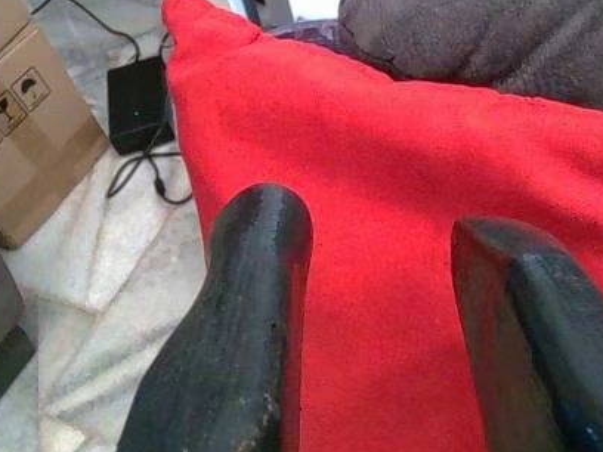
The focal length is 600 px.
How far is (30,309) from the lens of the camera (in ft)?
2.74

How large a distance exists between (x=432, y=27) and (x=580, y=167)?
3.03 inches

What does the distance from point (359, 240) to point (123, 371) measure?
0.62 meters

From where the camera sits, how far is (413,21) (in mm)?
216

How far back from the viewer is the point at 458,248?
106 millimetres

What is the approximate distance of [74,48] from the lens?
1185 millimetres

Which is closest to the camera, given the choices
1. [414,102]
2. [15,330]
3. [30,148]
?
[414,102]

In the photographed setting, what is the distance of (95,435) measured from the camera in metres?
0.72

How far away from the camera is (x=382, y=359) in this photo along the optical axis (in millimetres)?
230

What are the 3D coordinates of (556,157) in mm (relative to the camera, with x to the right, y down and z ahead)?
(76, -20, 173)

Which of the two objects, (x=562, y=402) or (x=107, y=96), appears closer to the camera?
(x=562, y=402)

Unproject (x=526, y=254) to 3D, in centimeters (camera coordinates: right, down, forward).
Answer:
(2.9, 0.4, 7.6)

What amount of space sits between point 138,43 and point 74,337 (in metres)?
0.62

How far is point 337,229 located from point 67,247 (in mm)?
756

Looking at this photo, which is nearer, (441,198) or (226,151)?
(441,198)

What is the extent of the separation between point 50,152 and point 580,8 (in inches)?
33.45

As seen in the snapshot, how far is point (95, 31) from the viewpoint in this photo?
120.9 cm

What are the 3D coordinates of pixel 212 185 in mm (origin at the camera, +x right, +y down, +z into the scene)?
(-37, -17, 251)

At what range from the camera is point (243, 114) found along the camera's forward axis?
0.23 meters

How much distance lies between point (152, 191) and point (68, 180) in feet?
0.44

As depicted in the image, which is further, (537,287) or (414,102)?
(414,102)

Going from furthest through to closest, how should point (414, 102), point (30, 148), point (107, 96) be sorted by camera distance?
point (107, 96) → point (30, 148) → point (414, 102)

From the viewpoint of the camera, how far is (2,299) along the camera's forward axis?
2.278ft
